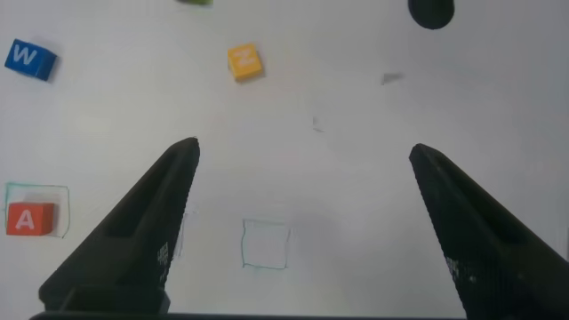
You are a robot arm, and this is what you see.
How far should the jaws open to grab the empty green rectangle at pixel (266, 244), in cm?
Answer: I'd put it at 5.1cm.
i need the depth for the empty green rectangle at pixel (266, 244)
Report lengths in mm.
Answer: 307mm or so.
